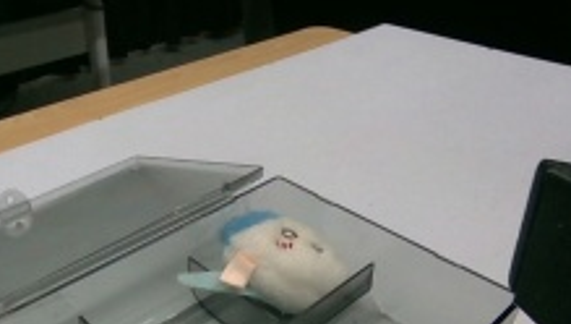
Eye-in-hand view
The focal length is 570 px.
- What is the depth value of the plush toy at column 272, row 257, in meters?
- 0.235 meters.
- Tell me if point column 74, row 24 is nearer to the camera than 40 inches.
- No.
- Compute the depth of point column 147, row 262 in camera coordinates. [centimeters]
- 23.9 centimeters.
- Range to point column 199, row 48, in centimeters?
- 280.4 centimeters.
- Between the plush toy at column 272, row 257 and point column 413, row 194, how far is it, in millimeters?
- 160 millimeters.
